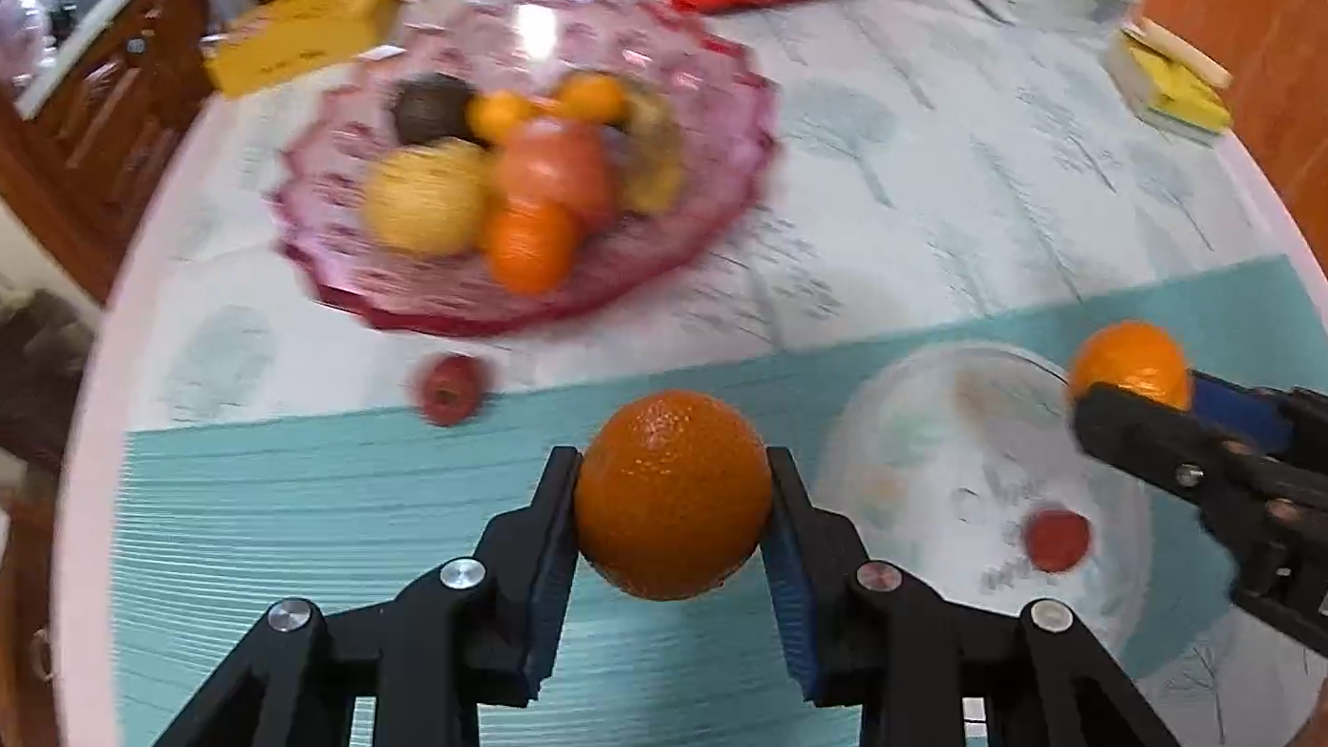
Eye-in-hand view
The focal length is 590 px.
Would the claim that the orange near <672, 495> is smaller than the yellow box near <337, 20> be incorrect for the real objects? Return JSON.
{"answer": "no"}
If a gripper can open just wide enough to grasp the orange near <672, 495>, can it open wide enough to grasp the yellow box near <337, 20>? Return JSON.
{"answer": "no"}
